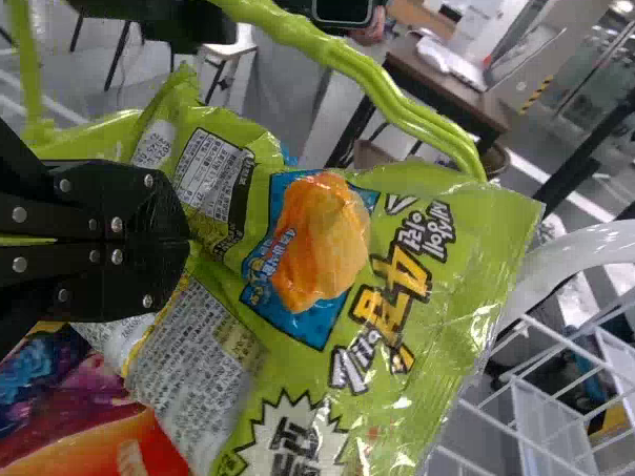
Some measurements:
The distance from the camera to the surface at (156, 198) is 14.0 centimeters.
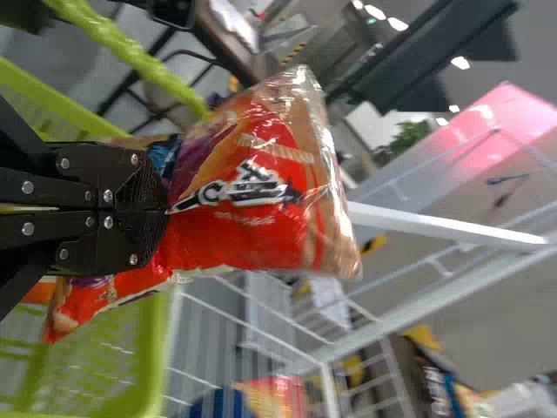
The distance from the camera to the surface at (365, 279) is 189.8 centimeters.
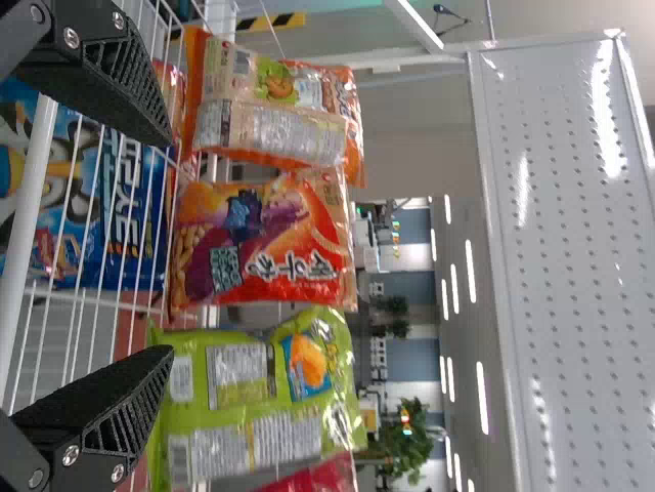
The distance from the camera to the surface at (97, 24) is 10.7 centimeters.
